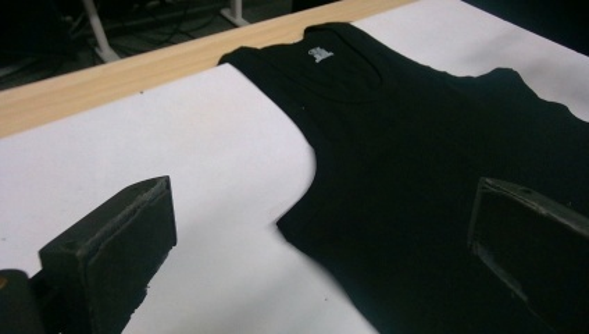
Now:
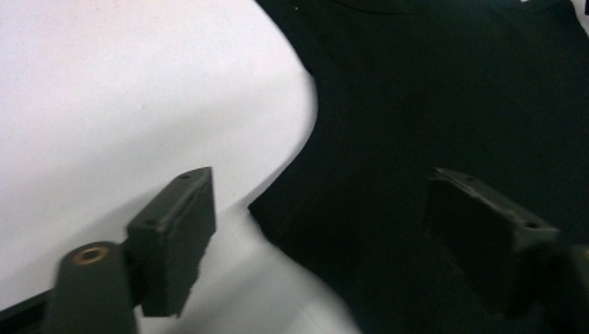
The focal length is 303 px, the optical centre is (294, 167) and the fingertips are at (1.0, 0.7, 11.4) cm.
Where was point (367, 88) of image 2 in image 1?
[348, 153]
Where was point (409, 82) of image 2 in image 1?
[378, 146]
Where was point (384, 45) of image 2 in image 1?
[361, 124]
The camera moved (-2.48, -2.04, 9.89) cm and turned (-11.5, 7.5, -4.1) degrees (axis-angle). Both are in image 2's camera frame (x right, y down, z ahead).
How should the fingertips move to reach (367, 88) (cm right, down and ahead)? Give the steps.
In image 1: (348, 153)
Lens distortion: small
Corrected for the turn = (348, 153) rotated by (11.5, -7.5, 4.1) degrees = (312, 94)
Parallax in x = 312 - 367 = -55 px
Pixels from centre = 312 - 294 = 18 px
Depth = (focal length * move right - pixels from centre * move ahead) / parallax = (303 * (-2.48) - 18 * 9.89) / (-55) = (-751.44 - 178.02) / (-55) = -929.46 / (-55) = 16.9 cm
Right of the camera = (x - centre x) * depth / focal length = (367 - 294) * 16.9 / 303 = 4.1 cm
Down from the camera = (y - centre y) * depth / focal length = (88 - 167) * 16.9 / 303 = -4.4 cm
From the fingertips = (right, down, depth) - fingertips = (4.1, -4.4, 16.9) - (1.0, 0.7, 11.4) = (3.1, -5.1, 5.5) cm
Would the fingertips close on that exact spot? no
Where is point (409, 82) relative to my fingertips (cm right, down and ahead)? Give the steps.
In image 1: (378, 146)
Lens distortion: small
Corrected for the turn = (378, 146) rotated by (11.5, -7.5, 4.1) degrees = (342, 89)
Parallax in x = 342 - 409 = -67 px
Pixels from centre = 342 - 294 = 48 px
Depth = (focal length * move right - pixels from centre * move ahead) / parallax = (303 * (-2.48) - 48 * 9.89) / (-67) = (-751.44 - 474.72) / (-67) = -1226.16 / (-67) = 18.3 cm
Right of the camera = (x - centre x) * depth / focal length = (409 - 294) * 18.3 / 303 = 6.9 cm
Down from the camera = (y - centre y) * depth / focal length = (82 - 167) * 18.3 / 303 = -5.1 cm
From the fingertips = (right, down, depth) - fingertips = (6.9, -5.1, 18.3) - (1.0, 0.7, 11.4) = (5.9, -5.8, 6.9) cm
Would the fingertips close on that exact spot? no
